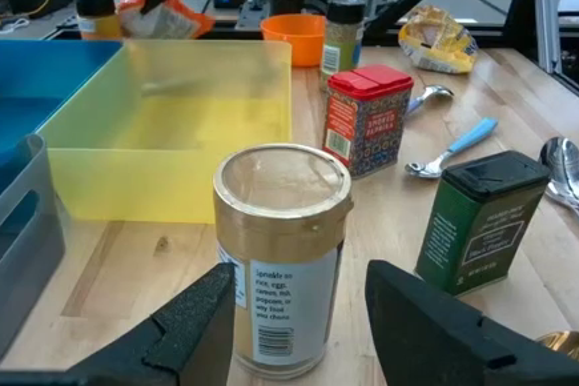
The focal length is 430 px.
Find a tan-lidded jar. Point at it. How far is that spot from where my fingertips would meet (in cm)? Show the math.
Where the fingertips would meet: pixel (302, 279), depth ≈ 11.0 cm
Tan-lidded jar: pixel (282, 201), depth ≈ 17.3 cm
Ahead = object depth − fingertip depth = 17.3 − 11.0 = 6.3 cm
Right of the fingertips ≈ -0.2 cm
Down from the fingertips ≈ -2.0 cm
Distance = √(ahead² + right² + down²) = √(6.3² + (-0.2)² + (-2.0)²) = 6.6 cm
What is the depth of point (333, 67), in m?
0.51
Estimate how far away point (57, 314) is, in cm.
26.3
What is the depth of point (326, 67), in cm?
52.1
